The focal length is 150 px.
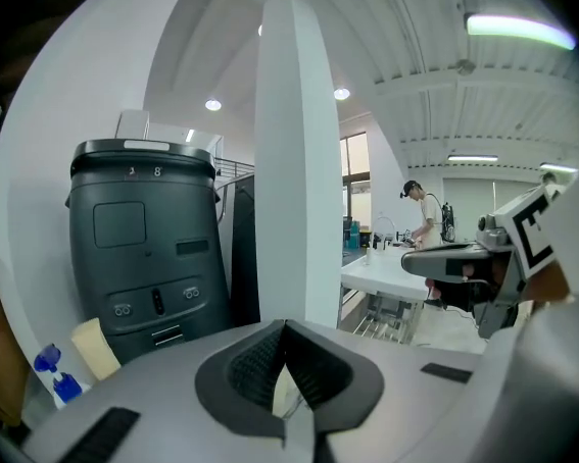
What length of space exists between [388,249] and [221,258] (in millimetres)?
1779

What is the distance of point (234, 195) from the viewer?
0.831 meters

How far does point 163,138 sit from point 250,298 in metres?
6.145

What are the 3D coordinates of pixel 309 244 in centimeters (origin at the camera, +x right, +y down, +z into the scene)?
(5.2, 3.2, 38.9)

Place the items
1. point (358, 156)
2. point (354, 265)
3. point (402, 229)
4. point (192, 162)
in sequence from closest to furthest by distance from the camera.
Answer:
point (192, 162) → point (354, 265) → point (402, 229) → point (358, 156)

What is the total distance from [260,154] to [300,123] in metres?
0.189

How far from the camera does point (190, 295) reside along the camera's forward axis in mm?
446

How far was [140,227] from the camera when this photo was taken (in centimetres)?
34.0

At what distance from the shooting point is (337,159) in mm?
483

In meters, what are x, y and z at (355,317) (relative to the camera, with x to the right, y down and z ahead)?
(0.638, 0.808, 1.278)

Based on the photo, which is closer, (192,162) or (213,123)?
(192,162)

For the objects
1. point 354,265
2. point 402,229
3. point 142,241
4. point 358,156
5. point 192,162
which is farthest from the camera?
point 358,156

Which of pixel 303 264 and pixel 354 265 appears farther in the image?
pixel 354 265

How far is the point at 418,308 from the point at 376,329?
80.9 centimetres

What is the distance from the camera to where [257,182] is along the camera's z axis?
52.9cm

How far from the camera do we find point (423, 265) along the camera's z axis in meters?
0.153

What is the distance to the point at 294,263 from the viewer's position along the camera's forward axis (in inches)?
16.39

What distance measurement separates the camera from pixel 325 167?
1.408ft

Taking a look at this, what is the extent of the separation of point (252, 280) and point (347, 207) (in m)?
5.580

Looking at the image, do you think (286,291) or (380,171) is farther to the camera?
(380,171)

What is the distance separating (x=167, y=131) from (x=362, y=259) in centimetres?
648.9

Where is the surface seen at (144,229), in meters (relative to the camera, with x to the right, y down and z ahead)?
(-0.424, -0.012, 0.349)

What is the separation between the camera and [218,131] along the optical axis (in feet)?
15.813
